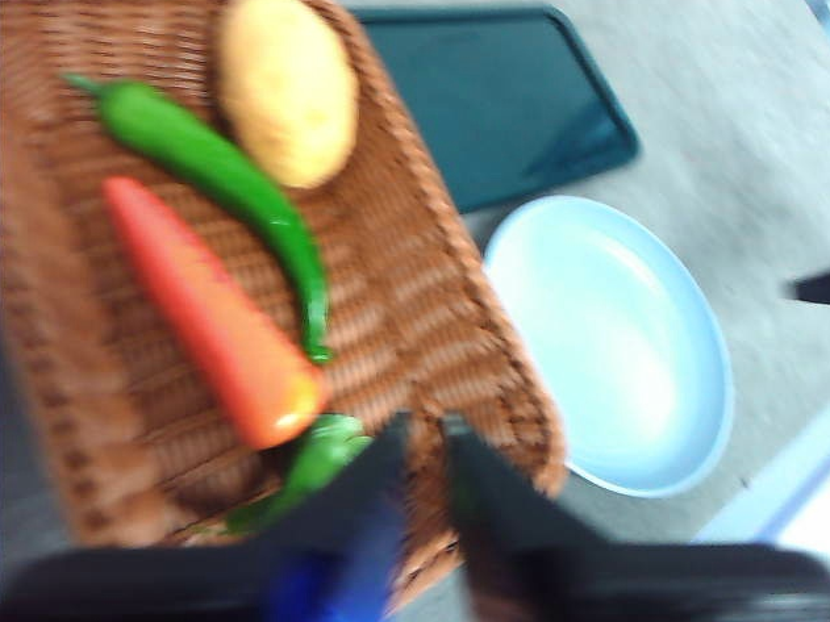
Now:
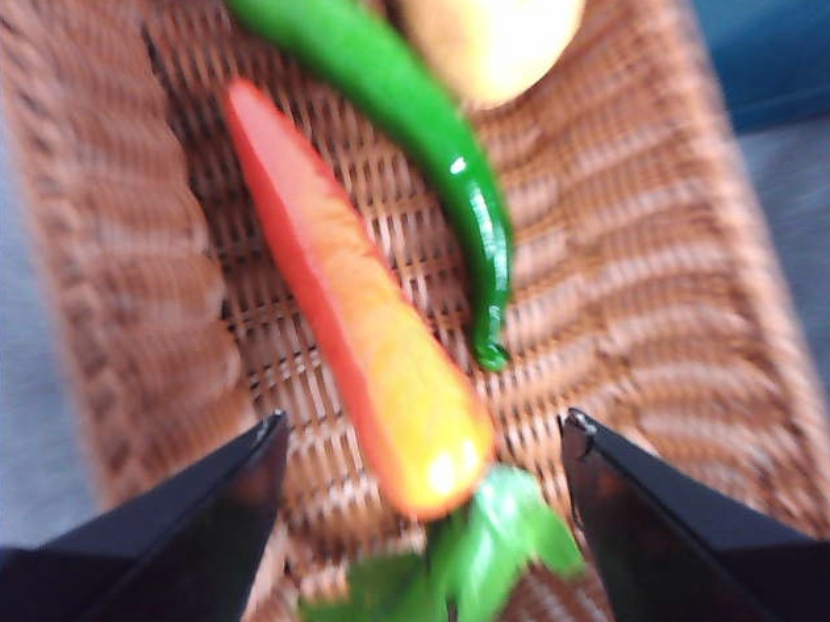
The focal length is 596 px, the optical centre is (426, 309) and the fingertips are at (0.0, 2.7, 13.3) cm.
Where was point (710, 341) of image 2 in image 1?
[460, 323]
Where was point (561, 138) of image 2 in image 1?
[352, 212]
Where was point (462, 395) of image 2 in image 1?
[302, 362]
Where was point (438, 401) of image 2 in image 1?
[285, 368]
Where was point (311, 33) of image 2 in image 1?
[168, 143]
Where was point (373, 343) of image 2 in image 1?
[234, 336]
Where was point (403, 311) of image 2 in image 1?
[254, 314]
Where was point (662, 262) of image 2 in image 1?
[424, 280]
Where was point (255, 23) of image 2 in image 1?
[126, 139]
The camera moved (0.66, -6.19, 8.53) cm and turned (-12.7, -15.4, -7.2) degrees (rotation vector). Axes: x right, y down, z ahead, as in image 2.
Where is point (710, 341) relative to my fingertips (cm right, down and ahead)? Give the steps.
In image 1: (460, 323)
Lens distortion: small
Without the rotation = (460, 323) rotated by (12.7, 15.4, 7.2) degrees = (636, 201)
Parallax in y = 201 − 341 = -140 px
Pixels from centre = 201 − 309 = -108 px
Depth = (focal length × move down − pixels from centre × move ahead) / parallax = (596 × (-6.19) − (-108) × 8.53) / (-140) = (-3689.24 − (-921.24)) / (-140) = -2768 / (-140) = 19.8 cm
Right of the camera = (x − centre x) × depth / focal length = (710 − 426) × 19.8 / 596 = 9.4 cm
Down from the camera = (y − centre y) × depth / focal length = (341 − 309) × 19.8 / 596 = 1.1 cm
From the fingertips = (right, down, depth) − fingertips = (9.4, 1.1, 19.8) − (0.0, 2.7, 13.3) = (9.4, -1.6, 6.5) cm
If I closed now, would that point be between the fingertips? no
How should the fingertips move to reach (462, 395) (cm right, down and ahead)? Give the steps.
In image 1: (302, 362)
Lens distortion: small
Without the rotation = (302, 362) rotated by (12.7, 15.4, 7.2) degrees = (467, 223)
Parallax in y = 223 − 395 = -172 px
Pixels from centre = 223 − 309 = -86 px
Depth = (focal length × move down − pixels from centre × move ahead) / parallax = (596 × (-6.19) − (-86) × 8.53) / (-172) = (-3689.24 − (-733.58)) / (-172) = -2955.66 / (-172) = 17.2 cm
Right of the camera = (x − centre x) × depth / focal length = (462 − 426) × 17.2 / 596 = 1.0 cm
Down from the camera = (y − centre y) × depth / focal length = (395 − 309) × 17.2 / 596 = 2.5 cm
From the fingertips = (right, down, depth) − fingertips = (1.0, 2.5, 17.2) − (0.0, 2.7, 13.3) = (1.0, -0.2, 3.9) cm
If I closed now, would that point be between the fingertips? no
